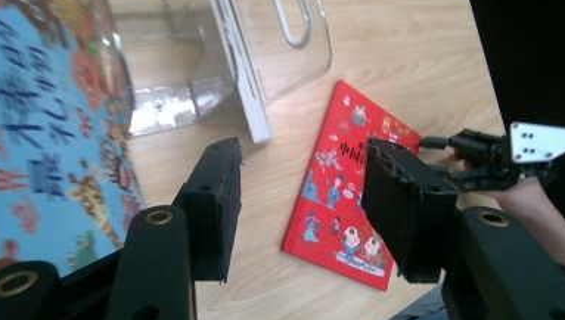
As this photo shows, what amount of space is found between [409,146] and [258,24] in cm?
30.0

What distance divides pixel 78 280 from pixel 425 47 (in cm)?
62.7

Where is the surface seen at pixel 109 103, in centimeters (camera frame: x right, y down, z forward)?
(-16.2, -5.3, 29.5)

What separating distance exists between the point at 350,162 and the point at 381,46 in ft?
0.69

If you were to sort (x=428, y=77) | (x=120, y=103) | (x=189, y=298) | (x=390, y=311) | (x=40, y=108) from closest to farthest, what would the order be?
(x=189, y=298) → (x=40, y=108) → (x=120, y=103) → (x=390, y=311) → (x=428, y=77)

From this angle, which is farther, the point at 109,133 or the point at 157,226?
the point at 109,133

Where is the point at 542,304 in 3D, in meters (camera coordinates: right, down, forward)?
(0.039, 0.022, 0.050)

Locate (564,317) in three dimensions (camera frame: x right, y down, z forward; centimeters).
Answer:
(4.2, 2.3, 4.9)

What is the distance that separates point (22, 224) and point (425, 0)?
66.7 centimetres

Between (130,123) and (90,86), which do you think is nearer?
(90,86)

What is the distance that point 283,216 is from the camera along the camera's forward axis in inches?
15.53

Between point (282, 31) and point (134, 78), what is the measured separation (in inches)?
6.31

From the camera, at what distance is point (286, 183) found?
401 millimetres

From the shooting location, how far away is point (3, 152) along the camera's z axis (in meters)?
0.14

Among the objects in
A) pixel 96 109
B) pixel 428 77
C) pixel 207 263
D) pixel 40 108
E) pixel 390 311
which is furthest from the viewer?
pixel 428 77

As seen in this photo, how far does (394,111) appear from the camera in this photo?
1.679 feet

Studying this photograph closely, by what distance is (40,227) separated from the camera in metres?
0.15

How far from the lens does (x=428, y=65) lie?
56.8cm

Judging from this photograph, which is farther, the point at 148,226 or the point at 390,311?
the point at 390,311

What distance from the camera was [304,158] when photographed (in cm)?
41.9

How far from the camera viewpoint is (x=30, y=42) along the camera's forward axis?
185mm

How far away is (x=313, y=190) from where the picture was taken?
40.5cm

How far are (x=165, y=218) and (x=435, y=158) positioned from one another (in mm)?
550
